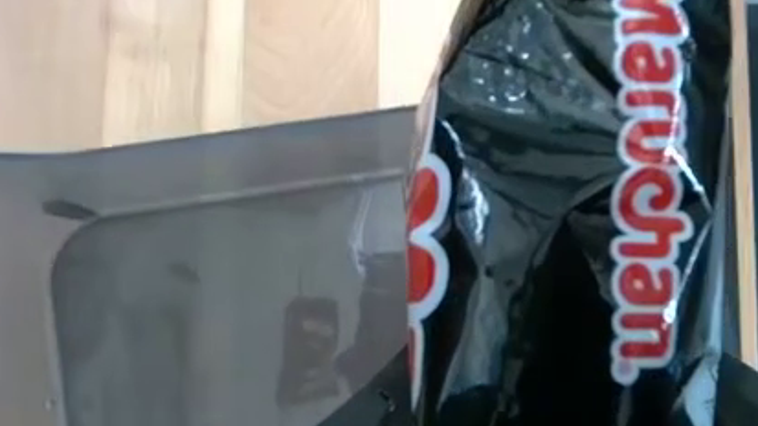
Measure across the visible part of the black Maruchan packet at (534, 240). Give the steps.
Real span ≈ 3.2 cm
Endpoints: (410, 236), (709, 247)
Span in the image = sqrt((709 - 410)^2 + (247 - 236)^2) = 299 px
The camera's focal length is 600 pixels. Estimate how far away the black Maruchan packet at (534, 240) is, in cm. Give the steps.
Distance from the camera = focal length * real span / span in the image = 600 * 3.2 / 299 = 6.4 cm
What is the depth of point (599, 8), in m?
0.066
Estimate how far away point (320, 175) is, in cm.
20.6
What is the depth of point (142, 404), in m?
0.195
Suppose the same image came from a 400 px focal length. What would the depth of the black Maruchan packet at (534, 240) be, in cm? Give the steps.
Distance from the camera = focal length * real span / span in the image = 400 * 3.2 / 299 = 4.3 cm
